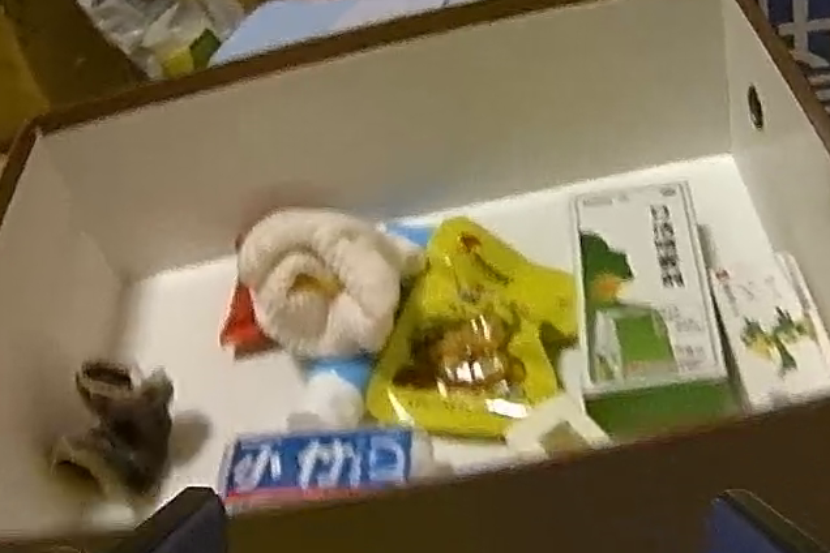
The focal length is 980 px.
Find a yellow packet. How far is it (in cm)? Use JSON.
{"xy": [465, 361], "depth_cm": 41.1}
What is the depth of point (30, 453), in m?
0.387
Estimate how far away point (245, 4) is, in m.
1.128
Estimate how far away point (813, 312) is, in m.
0.377
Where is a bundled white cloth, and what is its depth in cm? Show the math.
Pixel: (320, 273)
Edge pixels: (285, 349), (349, 216)
Span in pixels = √((349 - 285)² + (349 - 216)²) = 148 px
True span ≈ 6.4 cm
Depth = focal length · true span / span in pixels = 980 · 6.4 / 148 = 42.4 cm
